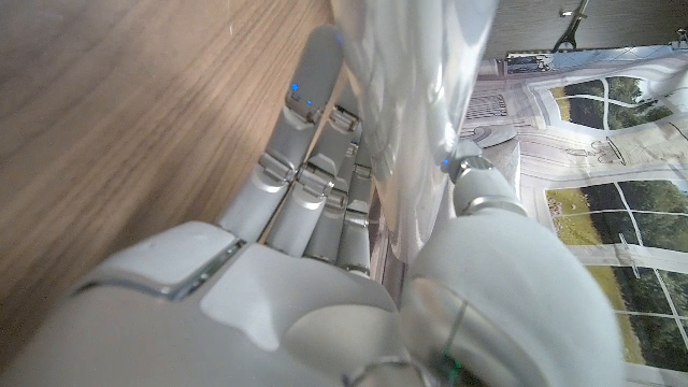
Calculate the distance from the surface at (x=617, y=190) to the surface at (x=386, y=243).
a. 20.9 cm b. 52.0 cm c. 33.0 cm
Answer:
b
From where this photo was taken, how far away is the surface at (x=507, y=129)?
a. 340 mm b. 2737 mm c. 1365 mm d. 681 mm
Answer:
d
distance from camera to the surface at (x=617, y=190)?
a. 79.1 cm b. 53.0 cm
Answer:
b
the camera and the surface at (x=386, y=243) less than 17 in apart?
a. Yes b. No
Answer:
b
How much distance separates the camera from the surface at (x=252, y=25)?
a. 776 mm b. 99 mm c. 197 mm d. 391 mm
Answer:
c
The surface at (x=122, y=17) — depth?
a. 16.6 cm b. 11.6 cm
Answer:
b
